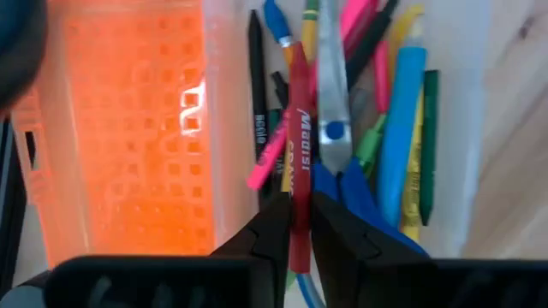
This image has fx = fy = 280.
the pink pen at (273, 154) depth value - 154 millimetres
closest to lens, the bright orange ribbed lid at (137, 127) or the point at (450, 192) - The point at (450, 192)
the black pencil at (257, 85) to the light blue pen at (397, 127) depth separation - 25 millimetres
farther from viewpoint the point at (315, 223) vs the point at (372, 195) - The point at (372, 195)
the point at (100, 88) z distance from camera - 211 millimetres
